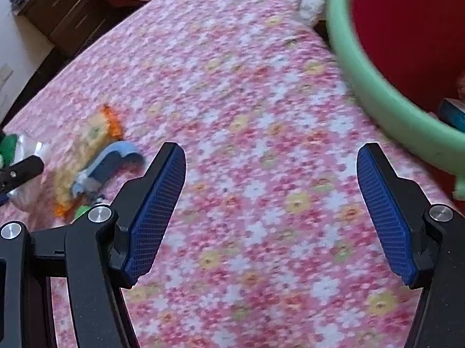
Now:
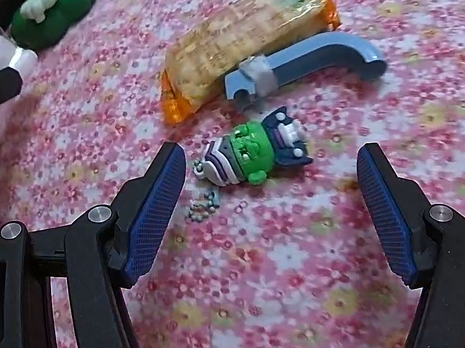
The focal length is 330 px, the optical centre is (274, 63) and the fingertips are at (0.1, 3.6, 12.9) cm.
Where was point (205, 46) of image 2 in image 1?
[64, 172]
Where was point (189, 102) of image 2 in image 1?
[62, 205]
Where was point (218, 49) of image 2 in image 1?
[67, 173]
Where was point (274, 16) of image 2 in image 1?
[86, 145]
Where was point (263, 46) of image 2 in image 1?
[84, 164]
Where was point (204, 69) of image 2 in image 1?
[64, 185]
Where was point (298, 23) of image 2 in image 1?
[97, 144]
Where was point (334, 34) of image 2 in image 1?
[111, 145]
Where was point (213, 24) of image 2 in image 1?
[67, 158]
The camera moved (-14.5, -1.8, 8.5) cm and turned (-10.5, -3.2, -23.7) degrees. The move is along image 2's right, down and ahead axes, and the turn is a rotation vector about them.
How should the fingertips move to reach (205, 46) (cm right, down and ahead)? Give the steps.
Match in image 1: (64, 172)
Lens distortion: too large to triangulate
Depth ≈ 15.9 cm
Right of the camera = (x − centre x) × depth / focal length = (205 − 274) × 15.9 / 330 = -3.3 cm
Down from the camera = (y − centre y) × depth / focal length = (46 − 63) × 15.9 / 330 = -0.8 cm
Offset = (right, down, depth) − fingertips = (-3.3, -0.8, 15.9) − (0.1, 3.6, 12.9) = (-3.4, -4.4, 3.0) cm
Between the fingers? no
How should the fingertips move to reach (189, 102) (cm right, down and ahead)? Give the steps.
Match in image 1: (62, 205)
Lens distortion: too large to triangulate
Depth ≈ 14.6 cm
Right of the camera ≈ -3.9 cm
Down from the camera ≈ 1.8 cm
Offset = (right, down, depth) − fingertips = (-3.9, 1.8, 14.6) − (0.1, 3.6, 12.9) = (-4.0, -1.8, 1.7) cm
Between the fingers? no
